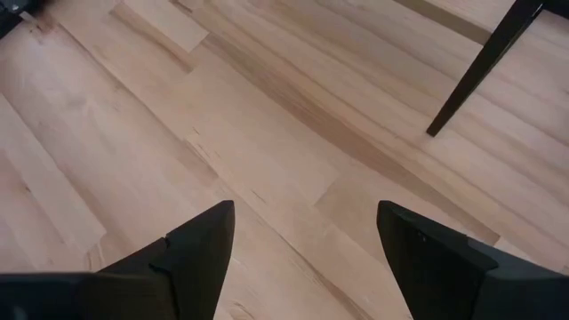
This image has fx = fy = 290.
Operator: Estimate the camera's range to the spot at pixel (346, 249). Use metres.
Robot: 0.292 m.
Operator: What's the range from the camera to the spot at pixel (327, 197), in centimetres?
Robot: 31.1 cm.
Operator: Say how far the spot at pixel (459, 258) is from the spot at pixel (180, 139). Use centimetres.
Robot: 34.8 cm.
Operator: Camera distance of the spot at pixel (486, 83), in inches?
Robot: 12.5 in.
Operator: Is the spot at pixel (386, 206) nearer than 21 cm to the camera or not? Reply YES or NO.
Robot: YES.
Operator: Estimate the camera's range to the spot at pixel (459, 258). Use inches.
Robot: 2.6 in.
